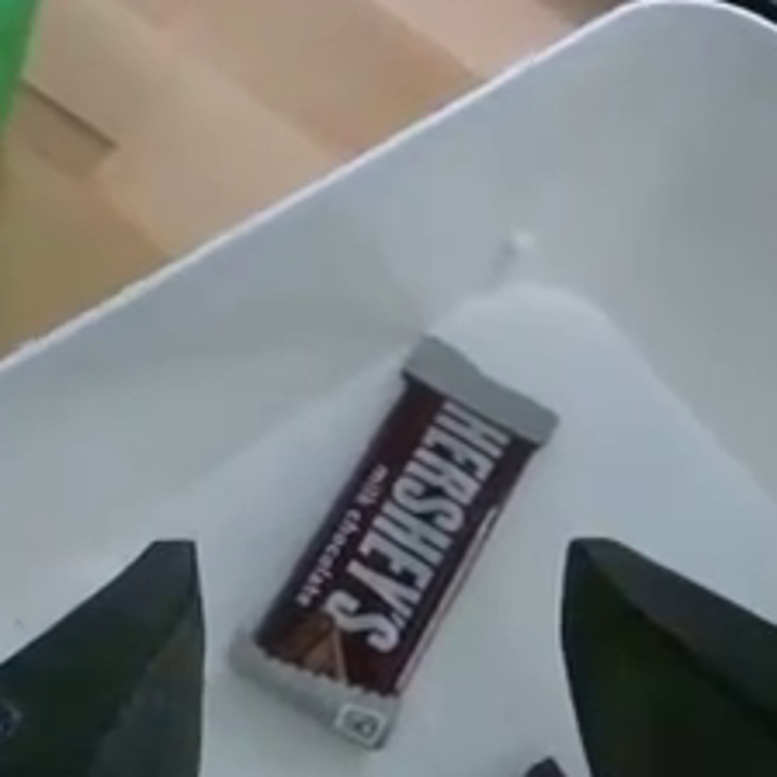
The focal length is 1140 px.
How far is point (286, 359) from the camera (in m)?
0.21
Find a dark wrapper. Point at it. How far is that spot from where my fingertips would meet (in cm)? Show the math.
Where the fingertips would meet: at (417, 604), depth ≈ 10.9 cm
Dark wrapper: at (338, 639), depth ≈ 20.2 cm
Forward = object depth − fingertip depth = 20.2 − 10.9 = 9.3 cm
Right of the fingertips ≈ -0.5 cm
Down from the fingertips ≈ 2.2 cm
Total distance = √(forward² + right² + down²) = √(9.3² + (-0.5)² + 2.2²) = 9.6 cm
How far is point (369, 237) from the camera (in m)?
0.18
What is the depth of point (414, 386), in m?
0.23
